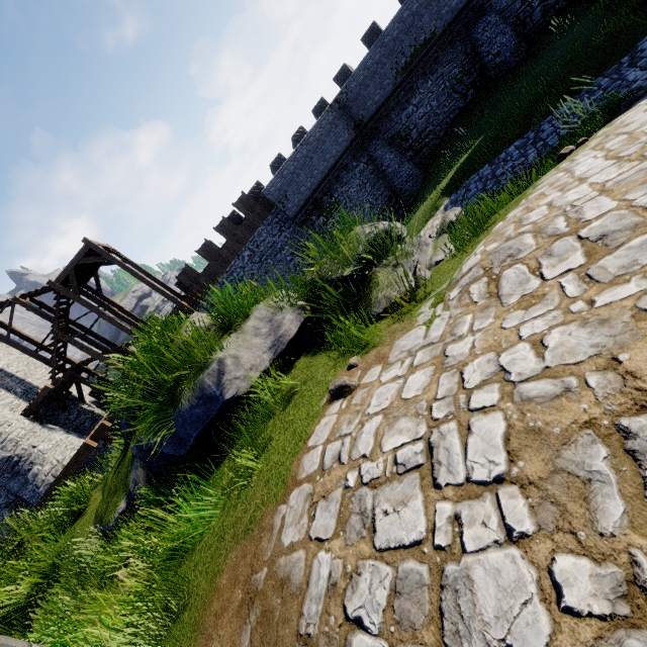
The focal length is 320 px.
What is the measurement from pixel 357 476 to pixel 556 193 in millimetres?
3484

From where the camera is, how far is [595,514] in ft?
3.68

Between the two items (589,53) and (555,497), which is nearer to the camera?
(555,497)

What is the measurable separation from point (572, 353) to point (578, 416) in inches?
14.7

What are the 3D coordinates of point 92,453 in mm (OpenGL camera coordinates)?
(-12742, -7165, -17844)

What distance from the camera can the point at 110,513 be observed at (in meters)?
5.39

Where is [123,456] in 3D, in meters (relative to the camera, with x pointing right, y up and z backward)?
(-3.90, -2.60, -6.32)

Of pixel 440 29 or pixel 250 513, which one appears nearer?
pixel 250 513

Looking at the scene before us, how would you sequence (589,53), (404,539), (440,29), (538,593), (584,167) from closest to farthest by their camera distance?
(538,593)
(404,539)
(584,167)
(589,53)
(440,29)

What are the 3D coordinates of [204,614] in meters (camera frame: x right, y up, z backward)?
(-0.91, -2.23, -2.48)

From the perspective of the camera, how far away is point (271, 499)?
2.75m

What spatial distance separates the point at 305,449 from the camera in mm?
2891

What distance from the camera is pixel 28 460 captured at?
1631 cm

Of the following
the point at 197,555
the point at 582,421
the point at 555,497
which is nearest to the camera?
the point at 555,497

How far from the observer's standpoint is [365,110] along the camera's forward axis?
72.0ft

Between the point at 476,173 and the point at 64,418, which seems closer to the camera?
the point at 476,173

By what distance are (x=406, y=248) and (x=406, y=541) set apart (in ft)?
14.1

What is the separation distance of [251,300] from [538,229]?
4040mm

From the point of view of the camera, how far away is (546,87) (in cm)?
1296

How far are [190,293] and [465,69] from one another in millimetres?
22197

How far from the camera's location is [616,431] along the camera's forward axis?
4.05ft

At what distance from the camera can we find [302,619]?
1777 mm

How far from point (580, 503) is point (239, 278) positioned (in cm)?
2214
